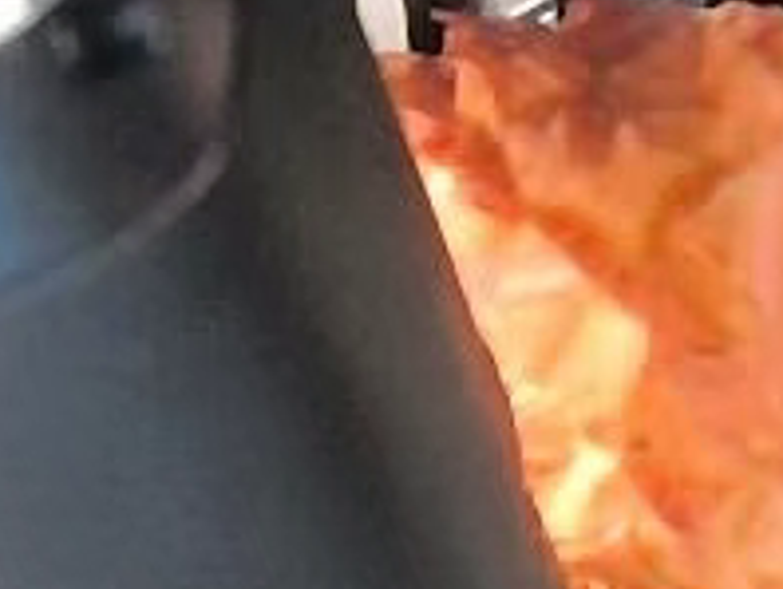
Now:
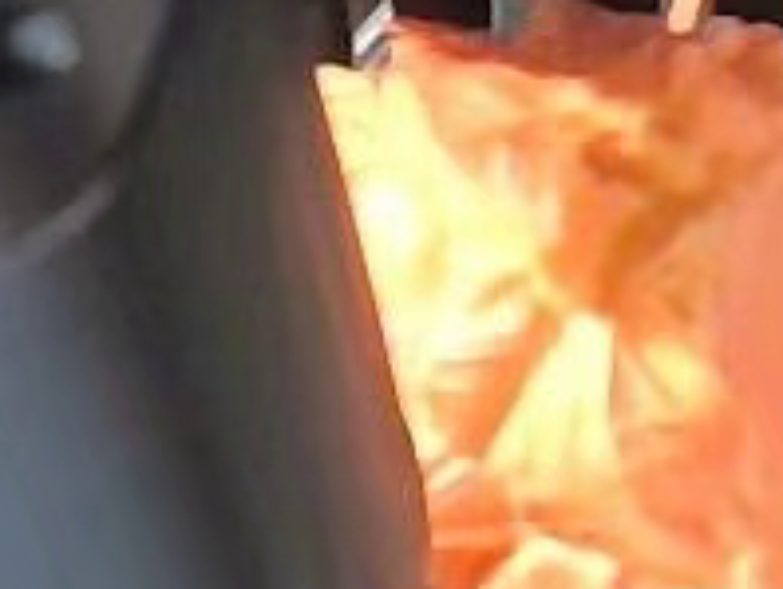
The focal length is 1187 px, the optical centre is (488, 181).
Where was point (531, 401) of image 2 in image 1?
moved
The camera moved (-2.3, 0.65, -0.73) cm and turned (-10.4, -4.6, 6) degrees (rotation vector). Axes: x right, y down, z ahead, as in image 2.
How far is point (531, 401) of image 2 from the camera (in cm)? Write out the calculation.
Same point in image 1: it moved, so can't triangulate
Depth by eye: about 10.0 cm
